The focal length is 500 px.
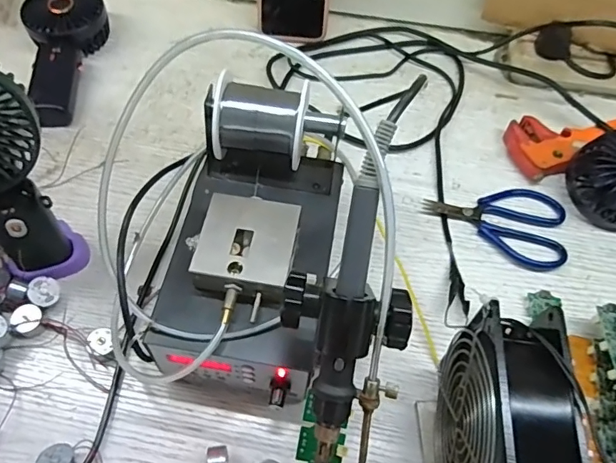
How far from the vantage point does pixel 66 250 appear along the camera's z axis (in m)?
0.40

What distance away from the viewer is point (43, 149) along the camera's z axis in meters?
0.47

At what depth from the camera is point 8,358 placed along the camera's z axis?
1.195 ft

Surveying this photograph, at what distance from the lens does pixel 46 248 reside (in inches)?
14.92

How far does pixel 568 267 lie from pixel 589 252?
2.9 centimetres

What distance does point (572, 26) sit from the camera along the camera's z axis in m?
0.52

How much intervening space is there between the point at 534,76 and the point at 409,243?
0.815ft

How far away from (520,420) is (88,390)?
0.967 feet

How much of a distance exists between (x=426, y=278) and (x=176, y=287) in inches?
8.40

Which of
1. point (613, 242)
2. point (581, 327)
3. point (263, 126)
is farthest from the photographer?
point (613, 242)

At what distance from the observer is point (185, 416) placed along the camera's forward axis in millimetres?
355

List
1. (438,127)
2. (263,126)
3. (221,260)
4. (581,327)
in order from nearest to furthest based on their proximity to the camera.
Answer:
(221,260) → (263,126) → (581,327) → (438,127)

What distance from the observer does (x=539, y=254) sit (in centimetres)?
44.7

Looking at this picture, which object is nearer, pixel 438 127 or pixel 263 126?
pixel 263 126

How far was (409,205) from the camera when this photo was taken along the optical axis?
0.47 m

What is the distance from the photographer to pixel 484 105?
55.0 centimetres

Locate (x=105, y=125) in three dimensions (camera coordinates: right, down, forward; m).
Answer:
(-0.207, -0.107, 0.508)

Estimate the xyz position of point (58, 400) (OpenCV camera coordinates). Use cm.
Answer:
(-18.4, 12.4, 35.4)

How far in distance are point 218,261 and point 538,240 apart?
293 millimetres

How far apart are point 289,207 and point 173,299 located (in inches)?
3.97

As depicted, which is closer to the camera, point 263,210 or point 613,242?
point 263,210

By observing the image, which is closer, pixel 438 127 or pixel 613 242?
pixel 613 242

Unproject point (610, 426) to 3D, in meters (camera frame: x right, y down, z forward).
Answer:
(0.218, 0.141, 0.360)
